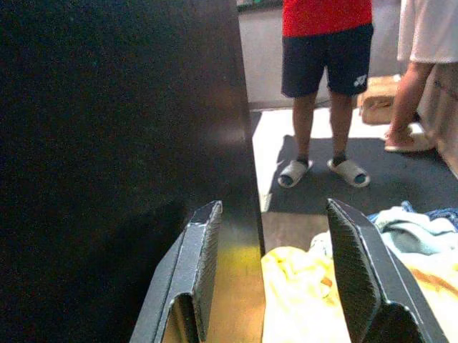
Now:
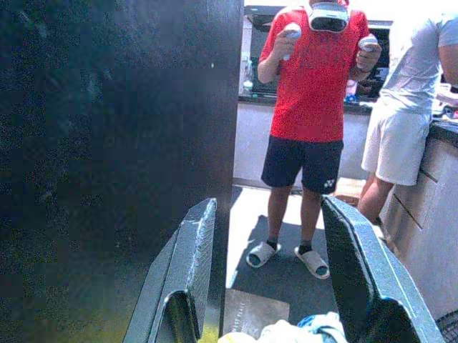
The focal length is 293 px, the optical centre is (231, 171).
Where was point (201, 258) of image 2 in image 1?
on the gripper
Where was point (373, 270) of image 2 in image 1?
on the gripper
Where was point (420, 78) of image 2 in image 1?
out of view
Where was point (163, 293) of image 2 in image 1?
on the gripper
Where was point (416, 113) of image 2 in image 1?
out of view
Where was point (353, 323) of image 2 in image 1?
on the gripper
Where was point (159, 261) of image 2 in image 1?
on the gripper
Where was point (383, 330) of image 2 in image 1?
on the gripper
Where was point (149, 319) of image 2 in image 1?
on the gripper
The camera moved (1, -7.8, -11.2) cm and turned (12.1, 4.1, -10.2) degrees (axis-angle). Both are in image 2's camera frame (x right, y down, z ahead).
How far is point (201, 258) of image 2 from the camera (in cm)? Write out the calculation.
In image 1: it moves with the camera, so can't triangulate
Depth by eye ≈ 8.2 cm
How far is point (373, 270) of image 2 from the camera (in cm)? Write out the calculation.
In image 1: it moves with the camera, so can't triangulate
Depth by eye ≈ 7.2 cm
